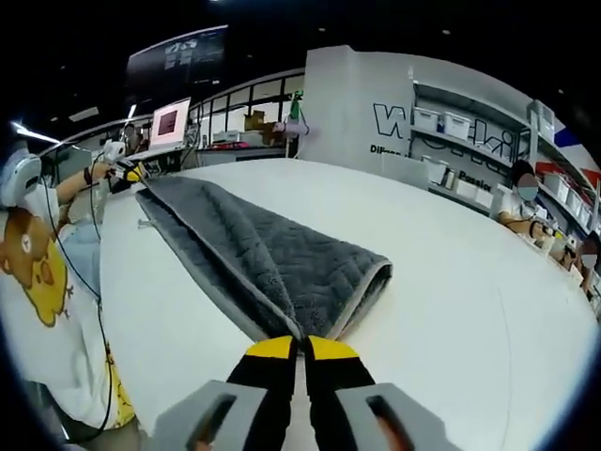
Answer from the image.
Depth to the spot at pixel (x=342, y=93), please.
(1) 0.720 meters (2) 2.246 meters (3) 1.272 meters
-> (2)
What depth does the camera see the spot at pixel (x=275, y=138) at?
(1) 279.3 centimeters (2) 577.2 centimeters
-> (1)
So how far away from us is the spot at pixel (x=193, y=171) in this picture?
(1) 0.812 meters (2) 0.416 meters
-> (1)
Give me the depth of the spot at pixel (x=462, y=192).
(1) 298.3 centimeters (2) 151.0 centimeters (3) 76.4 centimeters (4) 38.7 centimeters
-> (2)
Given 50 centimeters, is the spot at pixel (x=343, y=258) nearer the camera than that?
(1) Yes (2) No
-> (1)
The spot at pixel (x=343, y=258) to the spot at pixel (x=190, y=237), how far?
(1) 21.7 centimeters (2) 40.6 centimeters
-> (1)
